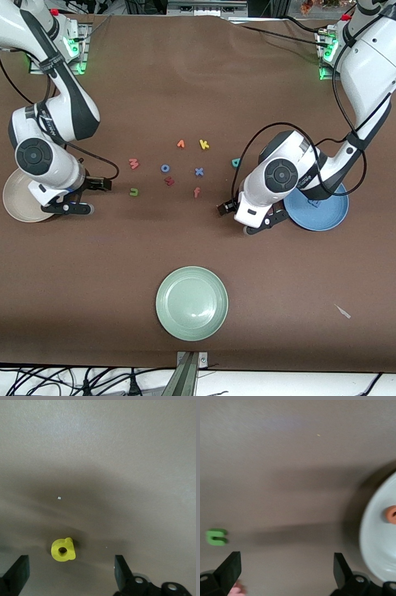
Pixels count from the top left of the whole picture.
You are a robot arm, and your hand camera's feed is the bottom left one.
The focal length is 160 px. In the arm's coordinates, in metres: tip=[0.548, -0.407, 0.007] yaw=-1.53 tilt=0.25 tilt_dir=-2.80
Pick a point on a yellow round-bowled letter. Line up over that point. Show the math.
Yellow round-bowled letter: pixel (62, 550)
Where the gripper would land: (72, 553)
Offset right in the picture ≈ -0.011 m
Offset up in the picture ≈ 0.002 m
Picture right, in the arm's axes = (cos(yaw), sin(yaw)) = (cos(-1.53), sin(-1.53)) = (0.041, -0.999)
Picture up, in the arm's axes = (-sin(yaw), cos(yaw)) = (0.999, 0.041)
Move = offset right × picture right + offset up × picture up = -0.011 × (0.041, -0.999) + 0.002 × (0.999, 0.041) = (0.002, 0.011) m
Target = tip + move = (0.548, -0.407) + (0.002, 0.011) = (0.550, -0.396) m
Distance to move = √(0.002² + 0.011²) = 0.011 m
Lined up to begin with (within 0.02 m)? 0.011 < 0.02, so yes
